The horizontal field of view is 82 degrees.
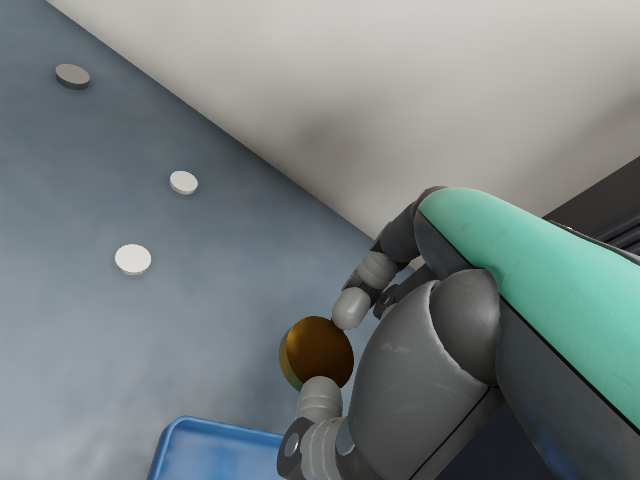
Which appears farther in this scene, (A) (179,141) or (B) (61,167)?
(A) (179,141)

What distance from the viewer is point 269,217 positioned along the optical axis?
40.4 cm

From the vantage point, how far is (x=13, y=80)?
13.19 inches

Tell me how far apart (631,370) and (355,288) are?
15.7 centimetres

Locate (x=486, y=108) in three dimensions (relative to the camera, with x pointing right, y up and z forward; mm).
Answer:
(153, 121, 337)

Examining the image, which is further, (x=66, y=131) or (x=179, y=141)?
(x=179, y=141)

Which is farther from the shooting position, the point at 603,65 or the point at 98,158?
the point at 98,158

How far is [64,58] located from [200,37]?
0.142 metres

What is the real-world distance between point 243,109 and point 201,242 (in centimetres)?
17.2

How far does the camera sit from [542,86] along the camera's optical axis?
31.2cm

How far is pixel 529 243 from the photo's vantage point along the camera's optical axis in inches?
3.53

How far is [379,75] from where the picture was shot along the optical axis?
349mm

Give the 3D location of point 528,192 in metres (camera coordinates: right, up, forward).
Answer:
(0.213, 0.049, 0.374)

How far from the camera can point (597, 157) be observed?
0.333 meters

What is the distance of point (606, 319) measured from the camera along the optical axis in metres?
0.065

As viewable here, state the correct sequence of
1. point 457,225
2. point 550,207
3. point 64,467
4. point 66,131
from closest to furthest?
1. point 457,225
2. point 64,467
3. point 66,131
4. point 550,207

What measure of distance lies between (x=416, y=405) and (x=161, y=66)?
17.85 inches

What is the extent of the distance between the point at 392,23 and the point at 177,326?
313mm

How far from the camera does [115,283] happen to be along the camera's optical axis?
0.284 m

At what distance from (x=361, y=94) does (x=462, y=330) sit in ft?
1.064

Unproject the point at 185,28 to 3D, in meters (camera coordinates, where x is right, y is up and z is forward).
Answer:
(-0.140, 0.220, 0.381)

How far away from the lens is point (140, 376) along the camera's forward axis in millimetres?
258

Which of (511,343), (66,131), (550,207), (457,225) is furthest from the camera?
(550,207)
